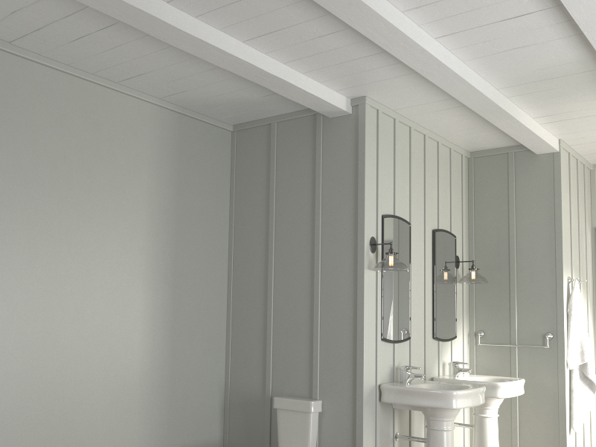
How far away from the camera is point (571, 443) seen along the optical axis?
5170mm

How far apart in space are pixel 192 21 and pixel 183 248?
177cm

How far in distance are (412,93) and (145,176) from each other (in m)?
1.83

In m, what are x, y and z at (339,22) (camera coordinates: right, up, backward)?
(0.21, 1.00, -3.33)

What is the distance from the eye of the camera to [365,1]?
2.94 meters

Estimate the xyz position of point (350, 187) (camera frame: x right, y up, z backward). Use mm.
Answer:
(343, 239, -4386)

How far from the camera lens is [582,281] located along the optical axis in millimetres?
5665

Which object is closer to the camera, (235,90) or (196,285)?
(235,90)

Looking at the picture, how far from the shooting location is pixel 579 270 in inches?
223

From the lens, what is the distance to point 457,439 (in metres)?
5.25

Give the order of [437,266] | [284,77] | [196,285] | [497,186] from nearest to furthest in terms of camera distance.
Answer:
1. [284,77]
2. [196,285]
3. [437,266]
4. [497,186]

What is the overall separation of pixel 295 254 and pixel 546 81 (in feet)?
6.33

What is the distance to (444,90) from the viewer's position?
4.00m

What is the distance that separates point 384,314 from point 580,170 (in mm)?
2634

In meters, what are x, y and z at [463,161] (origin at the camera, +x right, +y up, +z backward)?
(1.41, 0.52, -5.69)

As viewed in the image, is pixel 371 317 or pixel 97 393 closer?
pixel 97 393

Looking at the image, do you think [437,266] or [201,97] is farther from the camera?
[437,266]

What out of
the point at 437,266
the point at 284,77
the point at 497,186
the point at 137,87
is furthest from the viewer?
the point at 497,186

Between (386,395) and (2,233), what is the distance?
251cm

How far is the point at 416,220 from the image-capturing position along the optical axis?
4.90 meters

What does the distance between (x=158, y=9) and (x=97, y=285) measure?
5.66 ft

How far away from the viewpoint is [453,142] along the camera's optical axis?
548cm

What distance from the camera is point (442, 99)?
14.6 feet
